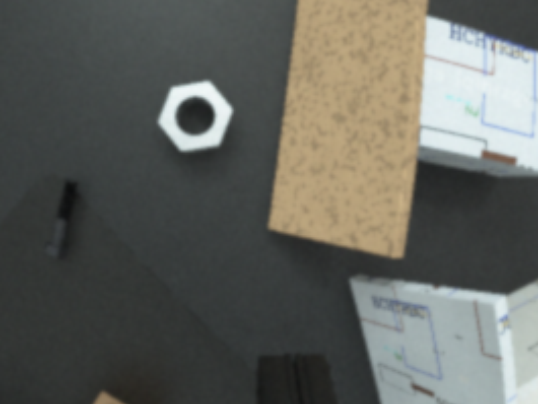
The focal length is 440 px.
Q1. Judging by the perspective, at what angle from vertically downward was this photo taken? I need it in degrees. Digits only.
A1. 5

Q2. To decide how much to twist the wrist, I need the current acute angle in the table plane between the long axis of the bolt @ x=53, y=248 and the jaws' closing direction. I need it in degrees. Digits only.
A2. 75

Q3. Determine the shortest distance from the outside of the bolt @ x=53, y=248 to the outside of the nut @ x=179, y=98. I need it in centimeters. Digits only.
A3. 5

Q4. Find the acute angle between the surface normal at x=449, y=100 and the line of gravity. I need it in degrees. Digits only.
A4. 0

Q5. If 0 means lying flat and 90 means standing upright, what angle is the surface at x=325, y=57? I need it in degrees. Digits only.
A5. 51

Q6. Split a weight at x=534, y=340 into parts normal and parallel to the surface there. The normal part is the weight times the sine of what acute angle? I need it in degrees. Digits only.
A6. 0

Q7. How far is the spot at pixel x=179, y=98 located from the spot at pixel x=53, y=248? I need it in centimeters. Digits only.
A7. 10

